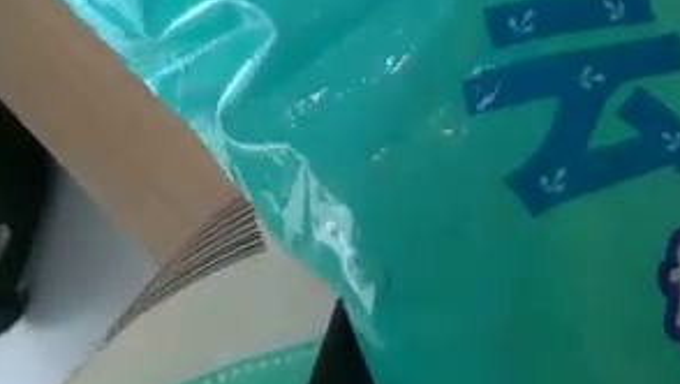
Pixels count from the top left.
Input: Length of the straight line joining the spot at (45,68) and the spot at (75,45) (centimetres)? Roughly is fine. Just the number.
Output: 2
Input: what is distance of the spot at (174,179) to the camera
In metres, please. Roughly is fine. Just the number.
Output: 0.34
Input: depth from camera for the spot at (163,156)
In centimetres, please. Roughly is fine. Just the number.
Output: 34
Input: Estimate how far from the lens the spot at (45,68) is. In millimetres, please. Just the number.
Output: 394
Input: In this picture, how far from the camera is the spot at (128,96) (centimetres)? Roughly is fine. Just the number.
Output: 36
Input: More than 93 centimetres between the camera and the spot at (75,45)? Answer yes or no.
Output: No.
